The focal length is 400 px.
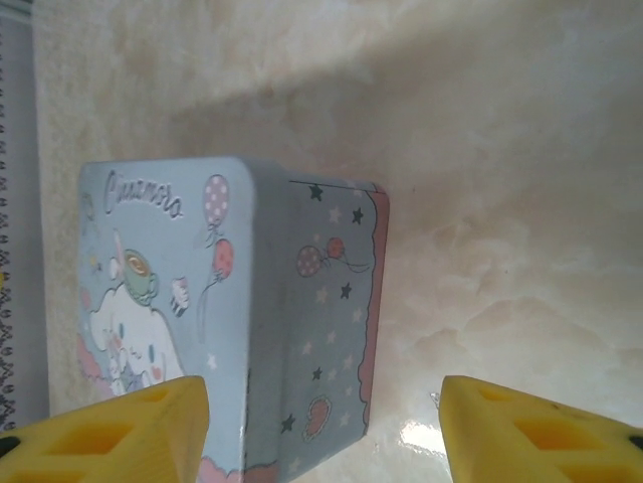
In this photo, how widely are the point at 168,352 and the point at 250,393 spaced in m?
0.049

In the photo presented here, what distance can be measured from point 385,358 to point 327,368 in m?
0.034

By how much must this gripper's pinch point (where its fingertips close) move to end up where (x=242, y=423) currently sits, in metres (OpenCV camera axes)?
(-0.026, 0.022, 0.035)

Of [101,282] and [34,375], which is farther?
[34,375]

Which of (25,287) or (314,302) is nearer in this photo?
(314,302)

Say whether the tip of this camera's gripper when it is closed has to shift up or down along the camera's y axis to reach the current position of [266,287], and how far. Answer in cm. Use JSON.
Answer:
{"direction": "up", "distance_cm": 2.2}

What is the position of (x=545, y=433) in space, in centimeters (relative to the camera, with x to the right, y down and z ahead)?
(4.1, 3.4, 7.1)

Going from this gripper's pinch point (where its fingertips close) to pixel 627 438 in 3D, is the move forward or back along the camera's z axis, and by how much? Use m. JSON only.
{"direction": "back", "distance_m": 0.031}

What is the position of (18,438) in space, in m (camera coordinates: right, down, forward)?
(-0.050, 0.032, 0.064)

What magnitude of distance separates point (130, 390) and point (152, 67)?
0.268 metres

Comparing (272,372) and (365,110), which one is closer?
(272,372)

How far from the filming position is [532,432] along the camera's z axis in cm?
7.1

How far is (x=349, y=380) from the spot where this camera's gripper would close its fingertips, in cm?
8.0

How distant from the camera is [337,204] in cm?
14.9

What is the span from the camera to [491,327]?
0.473ft

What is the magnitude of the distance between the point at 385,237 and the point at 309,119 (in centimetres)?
7.8

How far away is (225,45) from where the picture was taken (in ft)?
0.844

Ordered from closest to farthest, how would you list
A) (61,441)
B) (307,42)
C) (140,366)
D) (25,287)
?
1. (61,441)
2. (140,366)
3. (307,42)
4. (25,287)

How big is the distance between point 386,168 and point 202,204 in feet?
0.268

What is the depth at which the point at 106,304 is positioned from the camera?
207 mm

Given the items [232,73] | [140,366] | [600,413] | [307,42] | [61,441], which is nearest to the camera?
[61,441]

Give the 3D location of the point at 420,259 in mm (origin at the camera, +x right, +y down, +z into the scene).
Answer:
(41, 6, 164)

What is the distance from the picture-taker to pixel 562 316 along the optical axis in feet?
0.421

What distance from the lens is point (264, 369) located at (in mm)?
133

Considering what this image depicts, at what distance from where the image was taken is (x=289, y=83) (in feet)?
0.708

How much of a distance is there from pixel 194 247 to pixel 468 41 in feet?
0.417

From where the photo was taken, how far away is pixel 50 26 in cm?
55.4
